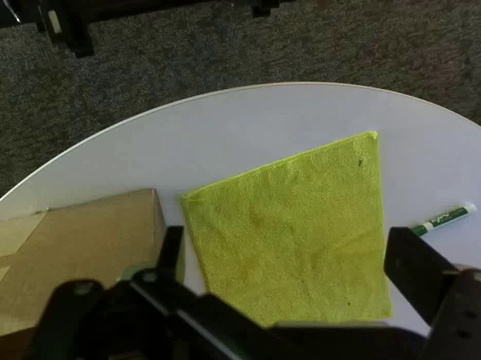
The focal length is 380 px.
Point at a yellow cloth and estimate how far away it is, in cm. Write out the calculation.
Pixel: (286, 220)
Endpoints: (192, 240), (381, 224)
Apparent size = sqrt((381 - 192)^2 + (240 - 224)^2) = 190 px
True size ≈ 31.6 cm
Depth = focal length * true size / apparent size = 380 * 31.6 / 190 = 63.2 cm
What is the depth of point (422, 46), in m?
1.357
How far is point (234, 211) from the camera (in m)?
0.585
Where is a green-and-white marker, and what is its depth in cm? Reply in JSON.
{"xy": [455, 214], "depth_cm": 63.9}
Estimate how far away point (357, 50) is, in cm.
131.1
